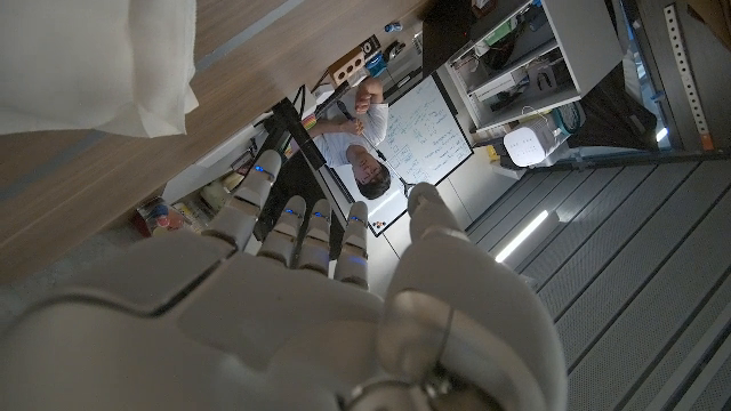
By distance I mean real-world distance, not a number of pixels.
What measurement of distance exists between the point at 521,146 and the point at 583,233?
2.481ft

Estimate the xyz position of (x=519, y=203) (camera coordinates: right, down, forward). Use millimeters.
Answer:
(1547, -71, 2470)

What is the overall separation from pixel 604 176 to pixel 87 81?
113.70 inches

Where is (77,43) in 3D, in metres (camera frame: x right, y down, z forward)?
(-0.141, -0.077, 0.126)

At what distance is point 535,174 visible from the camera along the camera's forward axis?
269.7 cm

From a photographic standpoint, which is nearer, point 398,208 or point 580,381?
point 580,381

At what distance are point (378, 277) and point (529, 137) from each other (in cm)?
172.0

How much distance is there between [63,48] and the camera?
12.3 cm

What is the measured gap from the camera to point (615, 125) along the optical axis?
1.920 m

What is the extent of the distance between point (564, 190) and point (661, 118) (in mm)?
698

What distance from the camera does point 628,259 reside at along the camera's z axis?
4.770 ft

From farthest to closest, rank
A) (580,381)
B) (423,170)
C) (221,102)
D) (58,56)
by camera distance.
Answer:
1. (423,170)
2. (580,381)
3. (221,102)
4. (58,56)

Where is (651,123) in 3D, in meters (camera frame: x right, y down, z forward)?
(2.090, -0.583, 1.818)

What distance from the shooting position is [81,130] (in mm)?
231

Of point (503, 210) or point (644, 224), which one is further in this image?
point (503, 210)

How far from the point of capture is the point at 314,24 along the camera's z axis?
14.13 inches

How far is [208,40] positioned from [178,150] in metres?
0.239

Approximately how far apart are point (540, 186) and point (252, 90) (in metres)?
2.828

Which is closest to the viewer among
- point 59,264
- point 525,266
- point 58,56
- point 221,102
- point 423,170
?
point 58,56

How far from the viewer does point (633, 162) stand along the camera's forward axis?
1.996m

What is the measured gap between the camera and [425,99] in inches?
85.35

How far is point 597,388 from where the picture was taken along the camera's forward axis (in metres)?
1.115

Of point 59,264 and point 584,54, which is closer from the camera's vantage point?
point 59,264
